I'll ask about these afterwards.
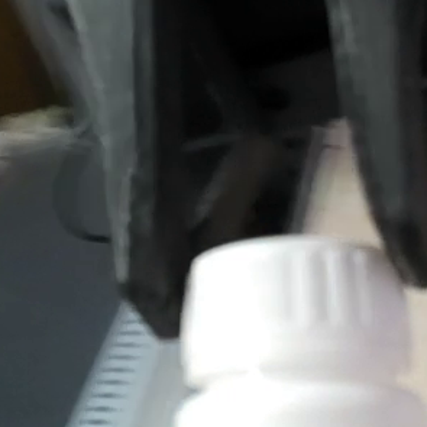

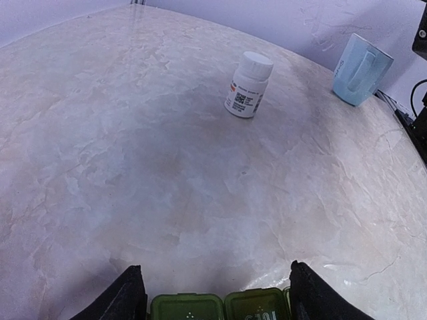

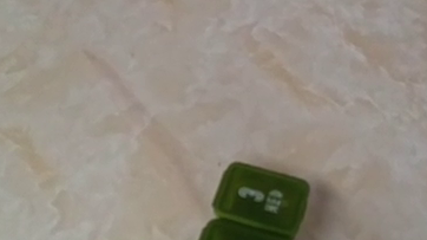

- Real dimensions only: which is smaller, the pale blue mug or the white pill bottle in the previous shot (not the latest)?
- the white pill bottle
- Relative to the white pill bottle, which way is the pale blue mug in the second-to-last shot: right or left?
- right
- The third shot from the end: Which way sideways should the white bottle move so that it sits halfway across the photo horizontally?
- left
